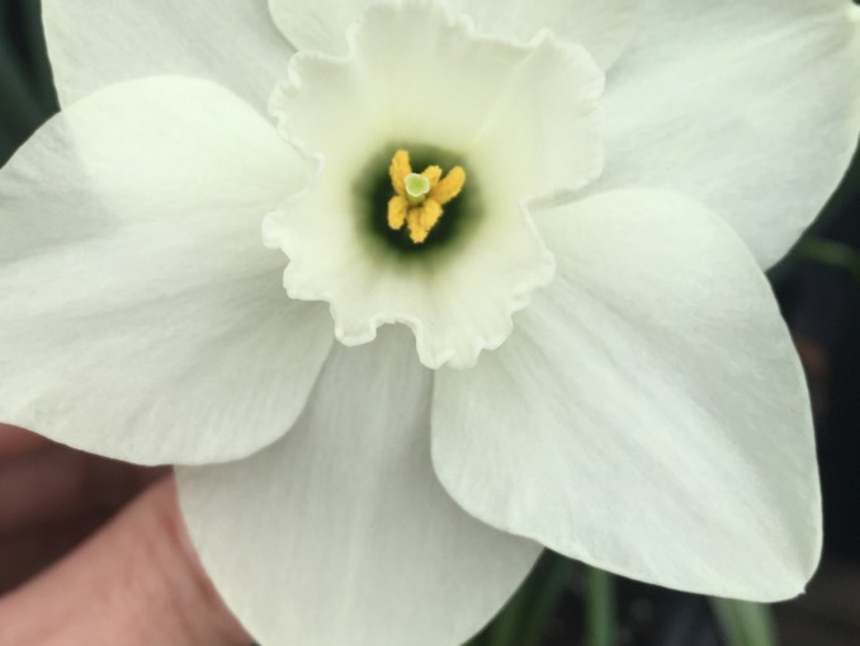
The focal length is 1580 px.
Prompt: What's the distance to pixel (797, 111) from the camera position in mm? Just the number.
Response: 147

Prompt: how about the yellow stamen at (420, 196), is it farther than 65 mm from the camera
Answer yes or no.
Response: Yes.

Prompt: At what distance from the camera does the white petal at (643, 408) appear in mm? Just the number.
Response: 144

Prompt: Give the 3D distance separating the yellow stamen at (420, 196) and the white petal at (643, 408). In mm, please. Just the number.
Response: 29

